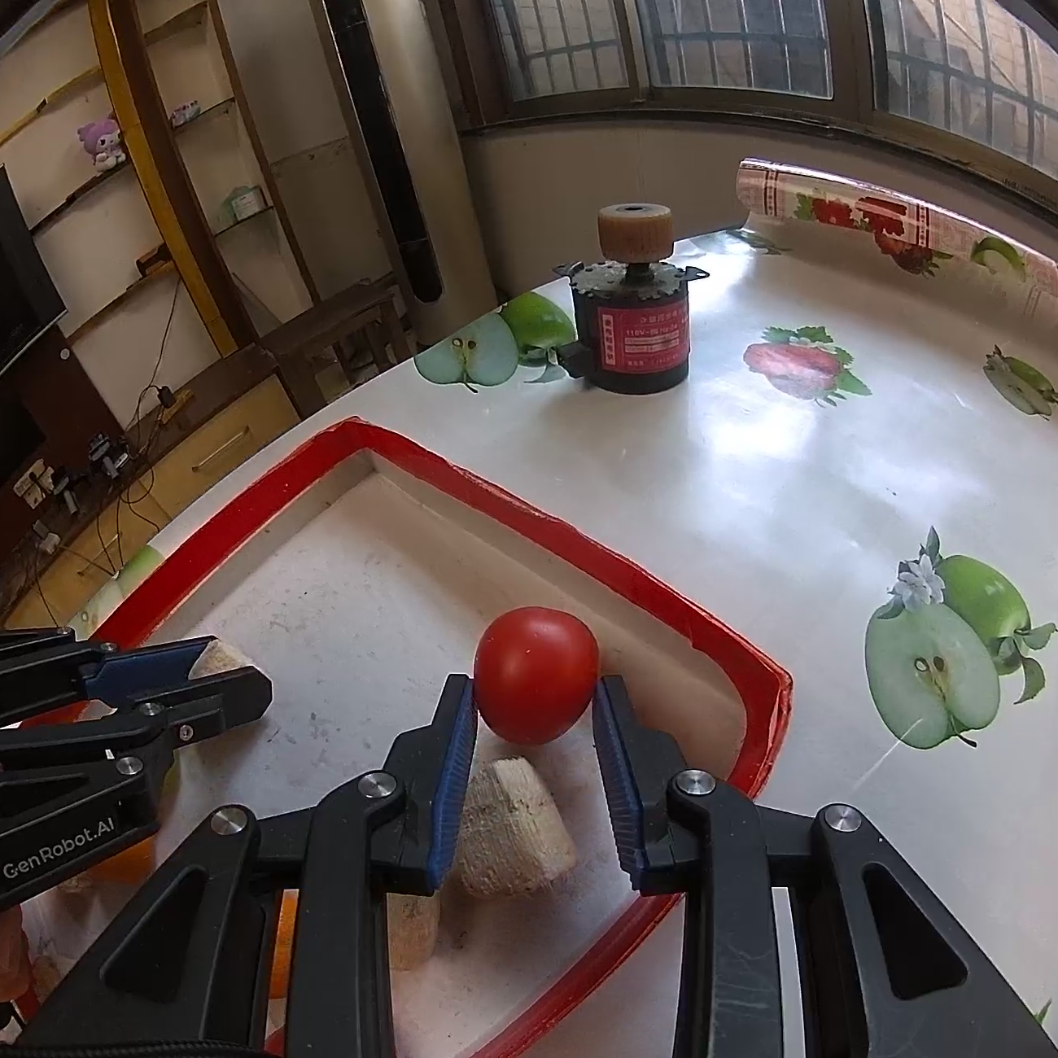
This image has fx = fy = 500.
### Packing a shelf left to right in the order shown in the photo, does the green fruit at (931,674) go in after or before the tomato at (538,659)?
After.

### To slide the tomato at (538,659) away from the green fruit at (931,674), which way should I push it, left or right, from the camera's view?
Left.

